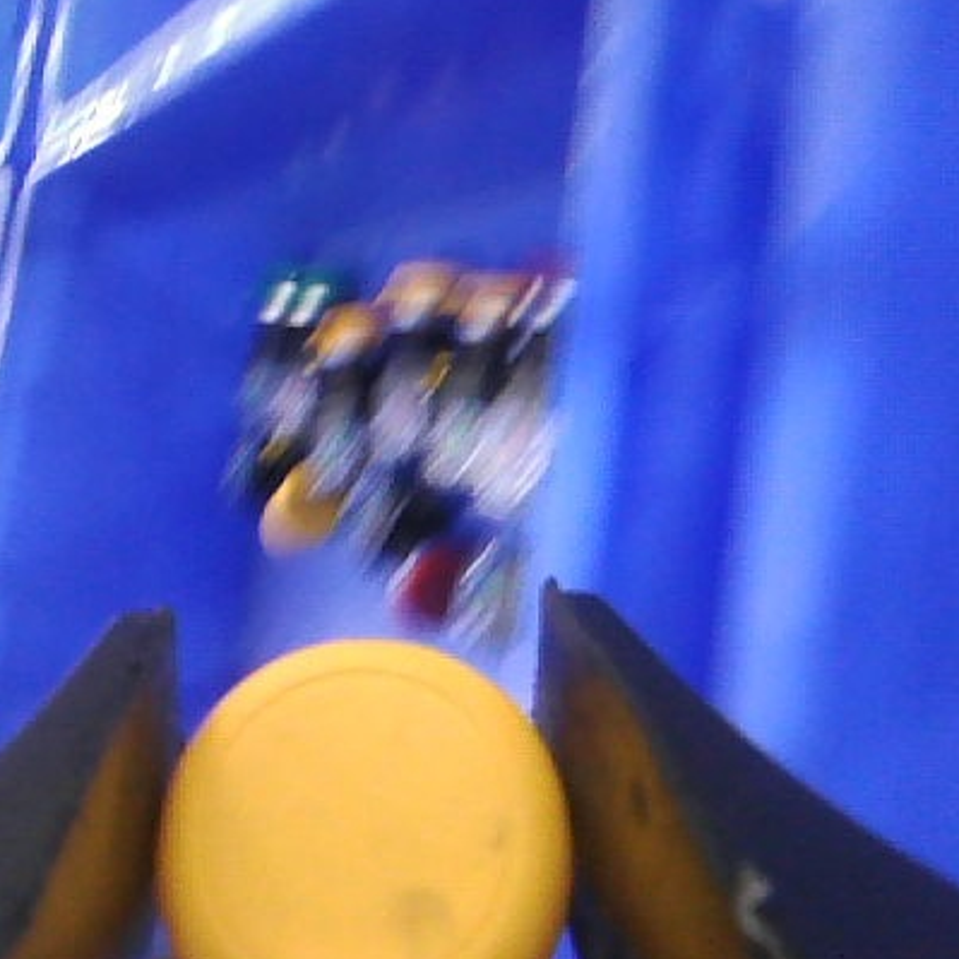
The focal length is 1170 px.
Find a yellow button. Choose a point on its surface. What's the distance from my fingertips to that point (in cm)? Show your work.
Where the fingertips would meet: at (360, 690), depth ≈ 11.7 cm
Yellow button: at (368, 815), depth ≈ 9.7 cm
Forward = object depth − fingertip depth = 9.7 − 11.7 = -2.0 cm
Right of the fingertips ≈ 0.1 cm
Down from the fingertips ≈ 0.5 cm
Distance = √(forward² + right² + down²) = √((-2.0)² + 0.1² + 0.5²) = 2.1 cm
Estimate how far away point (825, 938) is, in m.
0.06
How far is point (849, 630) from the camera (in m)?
0.17
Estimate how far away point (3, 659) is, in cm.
55.0
